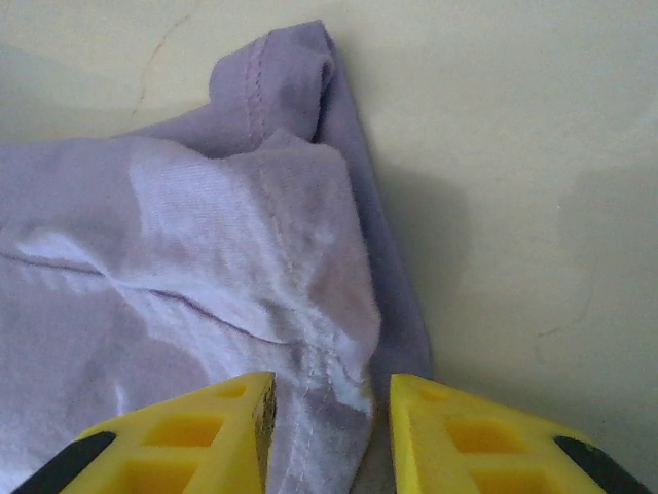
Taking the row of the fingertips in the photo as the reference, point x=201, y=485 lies below it.
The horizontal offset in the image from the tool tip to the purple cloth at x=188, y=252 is 3.6 centimeters to the left.
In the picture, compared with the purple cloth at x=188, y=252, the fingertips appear lower.
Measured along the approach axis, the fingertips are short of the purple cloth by 1.9 centimeters.
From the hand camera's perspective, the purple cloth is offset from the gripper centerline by 2.6 centimeters up.
